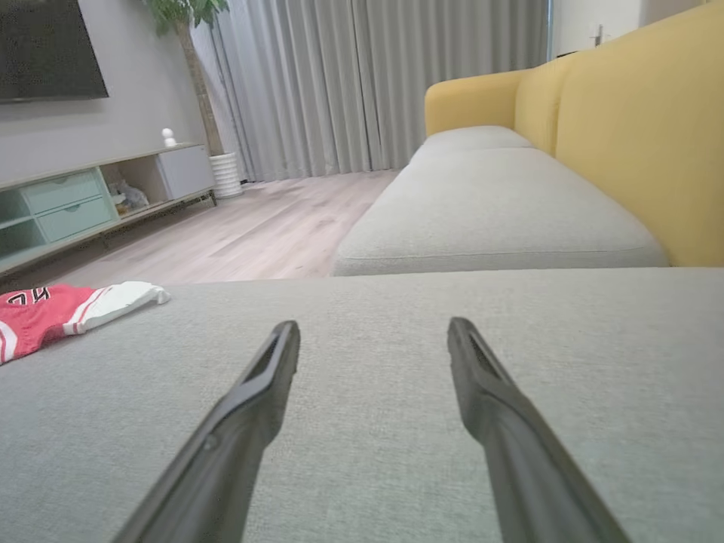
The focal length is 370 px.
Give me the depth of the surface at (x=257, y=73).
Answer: Close to 3669 mm.
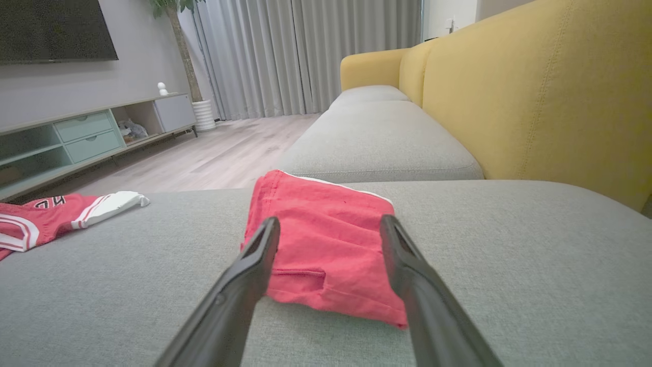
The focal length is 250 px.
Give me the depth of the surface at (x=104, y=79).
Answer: Close to 2182 mm.
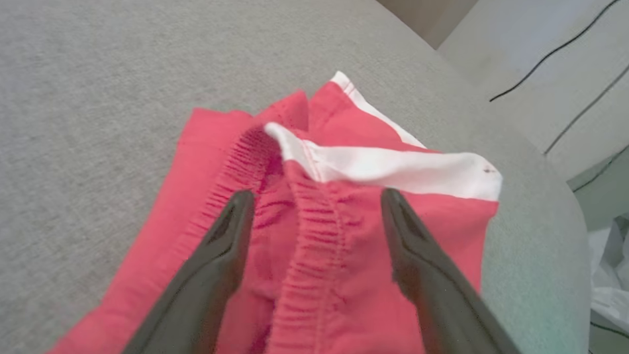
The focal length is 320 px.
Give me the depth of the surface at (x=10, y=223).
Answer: Close to 111 mm.
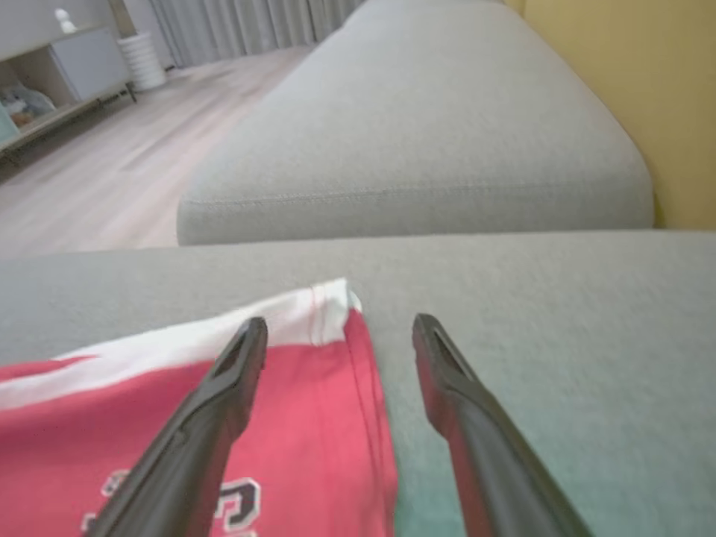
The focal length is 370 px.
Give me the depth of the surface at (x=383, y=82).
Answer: Close to 562 mm.
